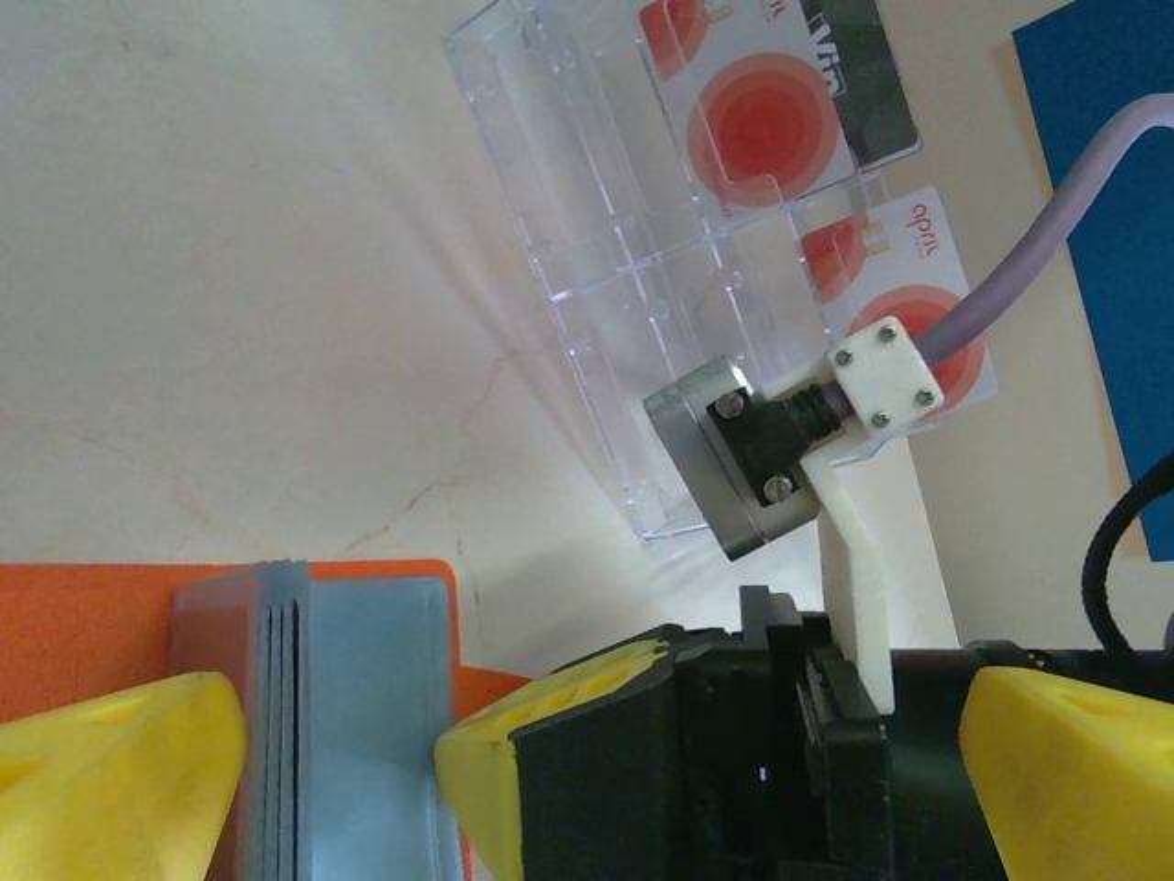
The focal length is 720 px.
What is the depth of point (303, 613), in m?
0.141
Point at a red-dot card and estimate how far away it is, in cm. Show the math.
Pixel: (743, 87)
Edge pixels: (671, 118), (820, 68)
Apparent span = √((820 − 671)² + (118 − 68)²) = 157 px
Real span ≈ 5.7 cm
Depth = focal length × real span / apparent span = 720 × 5.7 / 157 = 26.1 cm
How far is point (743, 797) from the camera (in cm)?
14.7
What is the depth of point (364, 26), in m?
0.225
